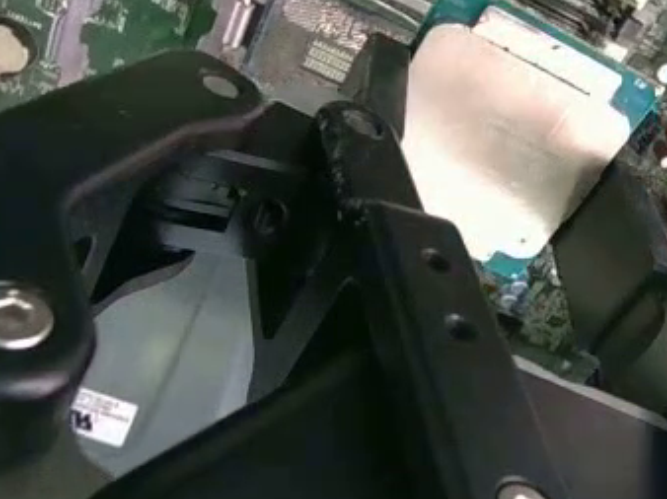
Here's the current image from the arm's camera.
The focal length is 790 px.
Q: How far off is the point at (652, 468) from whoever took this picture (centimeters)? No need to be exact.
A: approximately 9cm
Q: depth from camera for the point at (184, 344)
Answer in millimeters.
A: approximately 297mm
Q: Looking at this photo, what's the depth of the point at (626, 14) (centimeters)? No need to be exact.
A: approximately 25cm
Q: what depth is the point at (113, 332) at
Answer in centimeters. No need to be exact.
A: approximately 29cm
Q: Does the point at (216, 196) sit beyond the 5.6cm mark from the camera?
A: yep
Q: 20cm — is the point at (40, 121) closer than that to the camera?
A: yep
